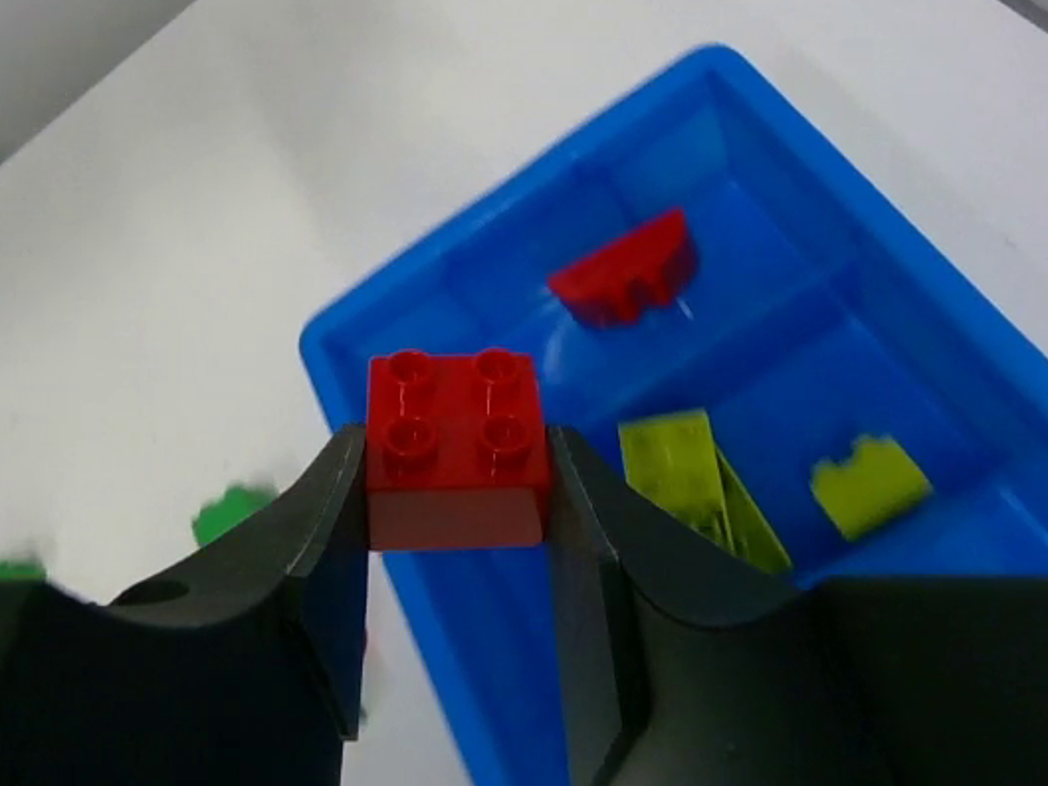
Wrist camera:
Query: Along the viewing direction, how far away is the red lego brick at pixel column 454, row 430? [cm] Tell me briefly.
Result: About 13.6 cm.
Query: Along the viewing direction, how far away is the blue tray at pixel column 829, row 329? [cm] Tell me briefly.
Result: About 30.4 cm.
Query: What's the red lego brick at pixel column 454, row 430's width? [cm] Tell me briefly.
Result: Looks like 3.0 cm.
